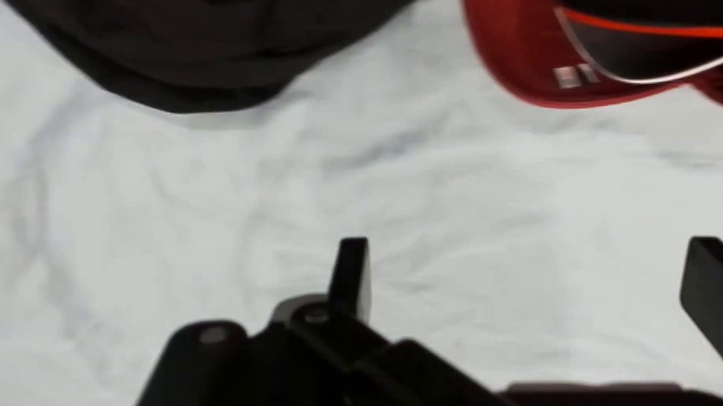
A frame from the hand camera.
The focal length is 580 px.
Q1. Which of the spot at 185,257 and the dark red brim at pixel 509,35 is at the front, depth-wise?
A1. dark red brim at pixel 509,35

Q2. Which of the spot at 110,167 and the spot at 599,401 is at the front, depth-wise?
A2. spot at 599,401

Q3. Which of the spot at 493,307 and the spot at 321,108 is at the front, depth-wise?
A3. spot at 321,108

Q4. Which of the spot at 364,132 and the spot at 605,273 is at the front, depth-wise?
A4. spot at 364,132

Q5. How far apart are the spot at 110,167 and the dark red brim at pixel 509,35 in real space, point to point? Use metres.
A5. 0.302

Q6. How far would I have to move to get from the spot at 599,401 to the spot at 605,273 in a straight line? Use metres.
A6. 0.447

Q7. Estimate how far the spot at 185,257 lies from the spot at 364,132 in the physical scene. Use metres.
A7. 0.189

